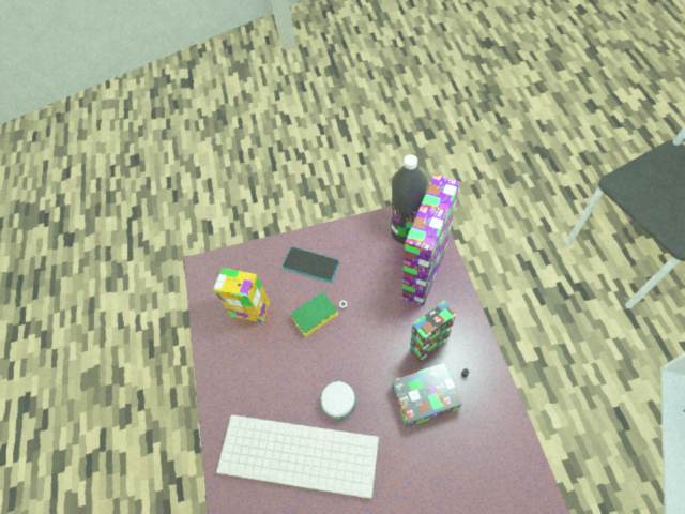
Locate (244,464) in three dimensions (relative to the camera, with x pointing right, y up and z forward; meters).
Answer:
(-0.225, -0.477, 1.153)

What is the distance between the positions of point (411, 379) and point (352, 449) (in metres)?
0.21

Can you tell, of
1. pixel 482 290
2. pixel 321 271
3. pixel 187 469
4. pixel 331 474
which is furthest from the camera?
pixel 482 290

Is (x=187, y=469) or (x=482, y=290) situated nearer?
(x=187, y=469)

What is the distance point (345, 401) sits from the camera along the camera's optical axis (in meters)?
1.19

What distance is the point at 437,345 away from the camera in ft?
4.07

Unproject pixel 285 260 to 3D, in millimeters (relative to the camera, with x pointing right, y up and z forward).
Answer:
(-162, -11, 1420)

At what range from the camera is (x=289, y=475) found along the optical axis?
113.1 centimetres

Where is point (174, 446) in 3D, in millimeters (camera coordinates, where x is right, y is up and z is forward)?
(-687, -775, 2055)

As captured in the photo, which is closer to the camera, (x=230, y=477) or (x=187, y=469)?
(x=230, y=477)

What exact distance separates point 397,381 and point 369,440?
14.8 centimetres

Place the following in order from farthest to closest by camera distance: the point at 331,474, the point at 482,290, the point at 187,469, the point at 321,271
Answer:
the point at 482,290
the point at 187,469
the point at 321,271
the point at 331,474

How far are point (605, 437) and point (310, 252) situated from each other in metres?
1.42

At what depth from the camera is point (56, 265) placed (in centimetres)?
254.1

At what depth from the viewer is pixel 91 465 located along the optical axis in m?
2.04

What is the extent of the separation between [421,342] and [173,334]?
1.51 m

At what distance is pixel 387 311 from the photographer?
1329 mm

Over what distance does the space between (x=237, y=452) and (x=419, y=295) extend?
0.58 m

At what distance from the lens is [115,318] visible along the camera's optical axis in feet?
7.76

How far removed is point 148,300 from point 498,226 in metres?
1.73

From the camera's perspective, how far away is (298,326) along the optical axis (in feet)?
4.30

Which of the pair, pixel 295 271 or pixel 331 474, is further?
pixel 295 271

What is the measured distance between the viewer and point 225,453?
1.17m
